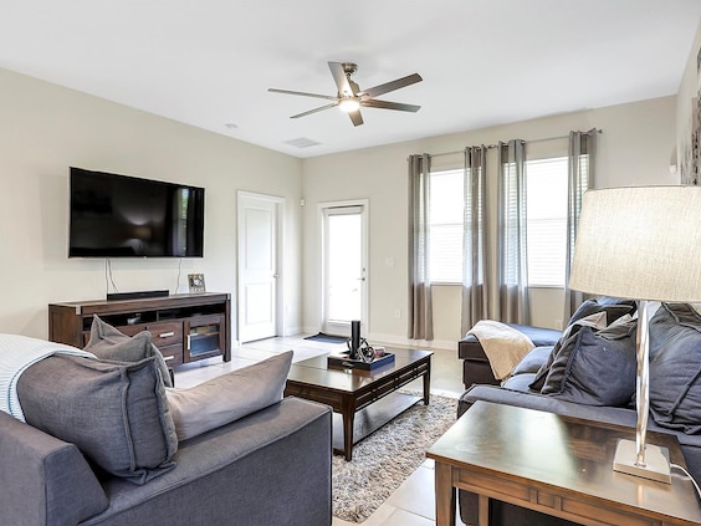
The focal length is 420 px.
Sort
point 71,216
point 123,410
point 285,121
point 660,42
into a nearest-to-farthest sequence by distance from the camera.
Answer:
point 123,410 < point 660,42 < point 71,216 < point 285,121

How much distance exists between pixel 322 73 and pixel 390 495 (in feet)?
10.6

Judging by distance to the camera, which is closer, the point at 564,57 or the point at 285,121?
the point at 564,57

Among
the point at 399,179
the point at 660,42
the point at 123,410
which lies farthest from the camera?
the point at 399,179

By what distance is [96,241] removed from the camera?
3990 mm

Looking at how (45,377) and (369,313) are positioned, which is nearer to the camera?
(45,377)

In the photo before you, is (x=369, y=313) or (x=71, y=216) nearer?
(x=71, y=216)

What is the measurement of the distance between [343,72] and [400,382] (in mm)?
2311

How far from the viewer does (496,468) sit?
1.11 meters

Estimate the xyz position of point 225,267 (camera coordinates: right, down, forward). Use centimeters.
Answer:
(-163, 6, 550)

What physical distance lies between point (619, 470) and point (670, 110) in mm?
4550

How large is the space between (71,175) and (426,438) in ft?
12.2

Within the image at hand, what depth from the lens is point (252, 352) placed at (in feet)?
17.6

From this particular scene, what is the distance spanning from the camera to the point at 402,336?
19.2 ft

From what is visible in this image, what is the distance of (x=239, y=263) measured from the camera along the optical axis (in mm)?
5679

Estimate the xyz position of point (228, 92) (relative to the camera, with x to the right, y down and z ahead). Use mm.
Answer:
(-1172, -1629, 4041)

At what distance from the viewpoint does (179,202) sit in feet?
15.5

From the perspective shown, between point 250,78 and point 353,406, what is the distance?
2918 millimetres

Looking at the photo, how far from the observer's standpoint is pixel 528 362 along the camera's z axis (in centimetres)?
274

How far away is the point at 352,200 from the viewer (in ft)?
20.5

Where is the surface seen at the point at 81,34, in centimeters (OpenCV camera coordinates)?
(-190, -162, 298)

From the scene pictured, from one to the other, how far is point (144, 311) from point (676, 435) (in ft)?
13.4

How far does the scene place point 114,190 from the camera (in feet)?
13.5
